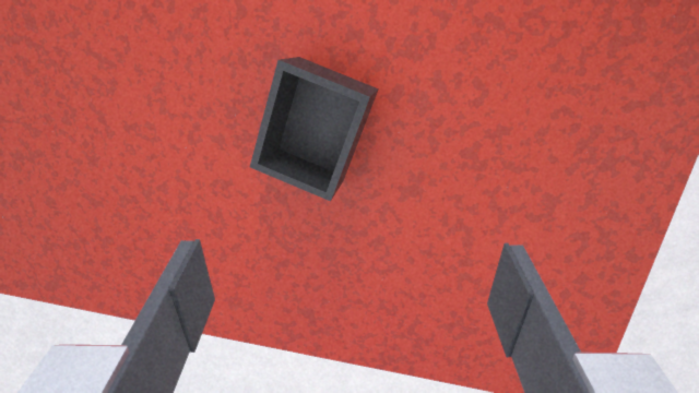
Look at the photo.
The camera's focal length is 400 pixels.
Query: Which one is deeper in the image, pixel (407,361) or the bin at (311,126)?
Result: pixel (407,361)
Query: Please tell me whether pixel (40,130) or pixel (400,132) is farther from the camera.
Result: pixel (40,130)
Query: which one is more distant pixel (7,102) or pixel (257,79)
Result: pixel (7,102)
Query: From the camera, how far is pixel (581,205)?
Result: 41.5 cm
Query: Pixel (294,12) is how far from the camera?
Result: 40.1 cm
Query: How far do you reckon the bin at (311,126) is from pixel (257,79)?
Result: 7.8 cm
